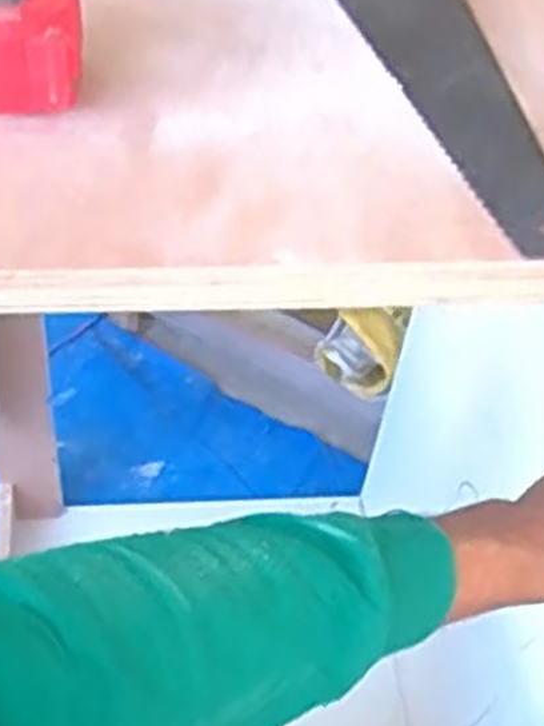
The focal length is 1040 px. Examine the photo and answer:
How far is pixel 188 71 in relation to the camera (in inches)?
18.32

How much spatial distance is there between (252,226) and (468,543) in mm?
158

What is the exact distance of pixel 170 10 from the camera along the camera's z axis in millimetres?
498

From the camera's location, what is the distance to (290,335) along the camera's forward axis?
1.500 m

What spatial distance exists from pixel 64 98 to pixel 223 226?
8.8 centimetres

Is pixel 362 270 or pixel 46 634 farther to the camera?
pixel 362 270

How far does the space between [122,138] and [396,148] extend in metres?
0.108

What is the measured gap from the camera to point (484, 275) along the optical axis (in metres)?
0.397

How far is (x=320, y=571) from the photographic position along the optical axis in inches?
15.48

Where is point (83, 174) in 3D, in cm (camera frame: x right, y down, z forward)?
(-7.3, -7.1, 41.0)

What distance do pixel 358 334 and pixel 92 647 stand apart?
3.350 ft

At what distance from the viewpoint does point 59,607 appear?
335 mm

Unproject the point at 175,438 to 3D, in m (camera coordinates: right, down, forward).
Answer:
(-0.137, 0.107, 1.459)

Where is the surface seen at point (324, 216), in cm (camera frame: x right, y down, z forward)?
(1.9, -5.3, 40.7)

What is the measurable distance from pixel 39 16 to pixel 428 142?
157 millimetres

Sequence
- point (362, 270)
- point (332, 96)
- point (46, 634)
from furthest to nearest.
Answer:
point (332, 96) > point (362, 270) > point (46, 634)

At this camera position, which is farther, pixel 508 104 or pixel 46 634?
pixel 508 104

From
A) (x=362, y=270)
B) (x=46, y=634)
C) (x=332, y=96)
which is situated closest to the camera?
(x=46, y=634)

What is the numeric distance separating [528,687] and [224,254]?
587 mm

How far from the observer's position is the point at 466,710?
944 mm

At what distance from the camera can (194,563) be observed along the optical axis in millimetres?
369

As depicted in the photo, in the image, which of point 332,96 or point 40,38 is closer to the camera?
point 40,38

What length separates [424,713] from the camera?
40.04 inches
